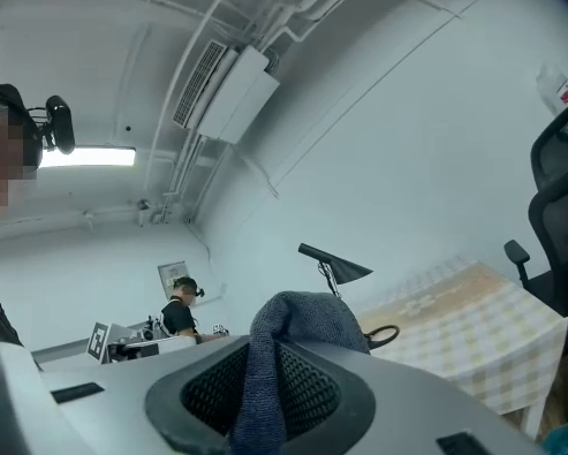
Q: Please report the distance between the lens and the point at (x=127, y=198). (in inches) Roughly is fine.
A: 80in.
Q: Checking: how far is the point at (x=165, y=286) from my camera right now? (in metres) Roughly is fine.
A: 2.14m.
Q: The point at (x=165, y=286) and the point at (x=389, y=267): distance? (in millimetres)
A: 2799mm.
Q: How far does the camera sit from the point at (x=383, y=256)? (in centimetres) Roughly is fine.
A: 128cm.
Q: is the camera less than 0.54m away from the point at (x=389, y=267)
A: No.
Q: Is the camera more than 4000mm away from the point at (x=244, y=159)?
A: No.
